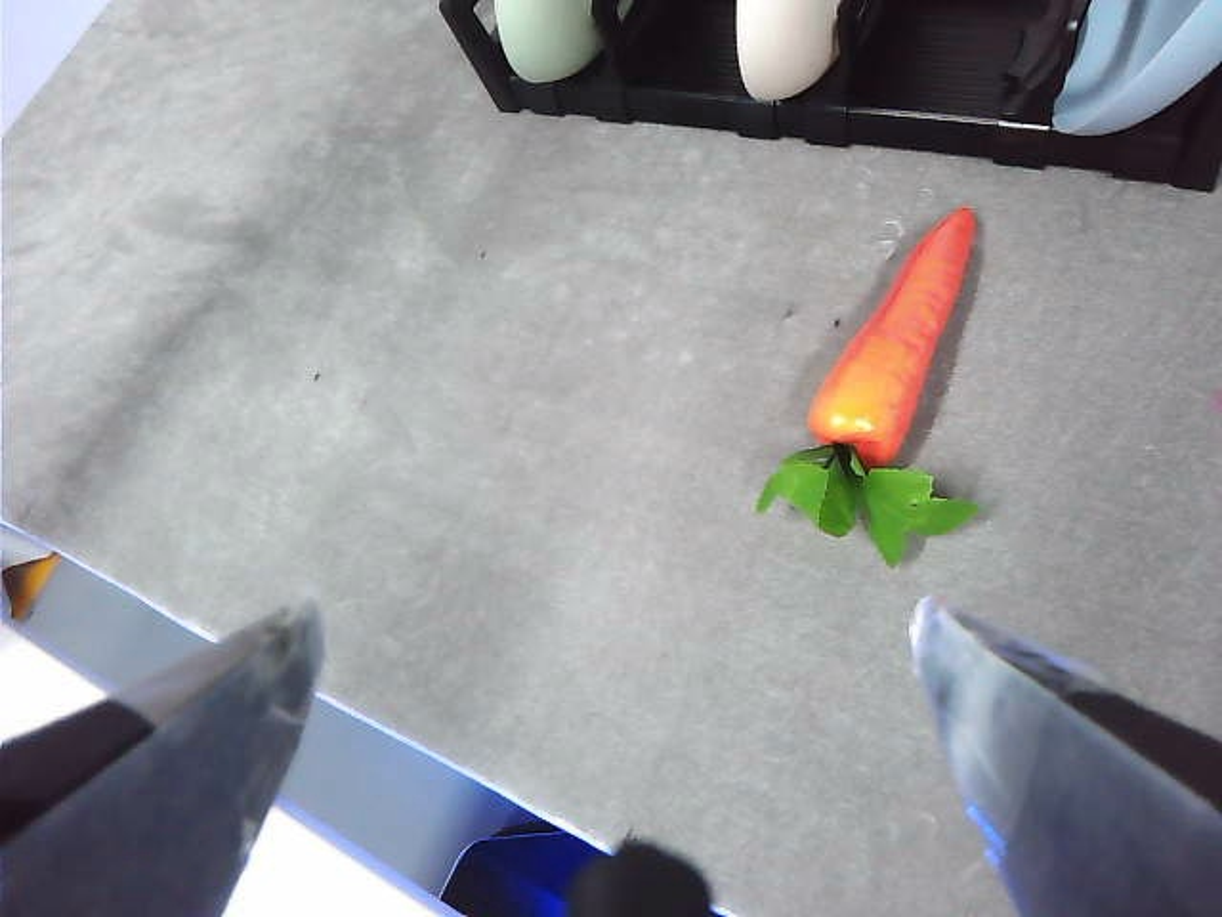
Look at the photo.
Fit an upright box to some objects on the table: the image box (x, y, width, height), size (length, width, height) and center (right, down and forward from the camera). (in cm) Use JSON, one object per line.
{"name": "orange toy carrot", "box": [756, 208, 222, 357], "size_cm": [16.7, 7.0, 4.3], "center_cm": [13.5, -3.5, 35.8]}

